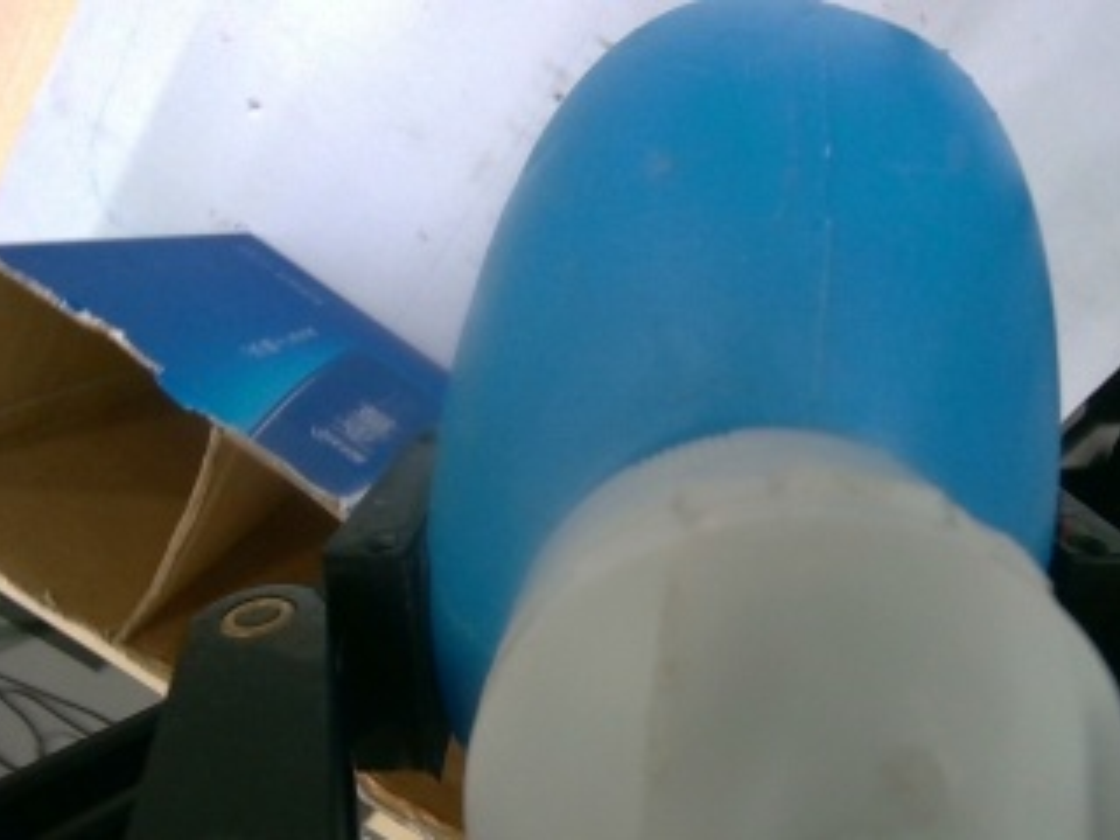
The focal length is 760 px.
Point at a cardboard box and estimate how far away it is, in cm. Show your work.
Location: (169, 481)
Opposite edges: (11, 597), (260, 242)
Size in the image = √((260 − 11)² + (597 − 242)²) = 434 px
Actual size ≈ 18.7 cm
Depth = focal length × actual size ÷ size in the image = 760 × 18.7 ÷ 434 = 32.7 cm
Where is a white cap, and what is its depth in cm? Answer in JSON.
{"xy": [799, 666], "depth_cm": 5.6}
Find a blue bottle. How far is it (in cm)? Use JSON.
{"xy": [761, 302], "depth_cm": 7.7}
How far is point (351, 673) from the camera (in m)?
0.089
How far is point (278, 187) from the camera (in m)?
0.377
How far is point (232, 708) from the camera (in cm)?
6.9
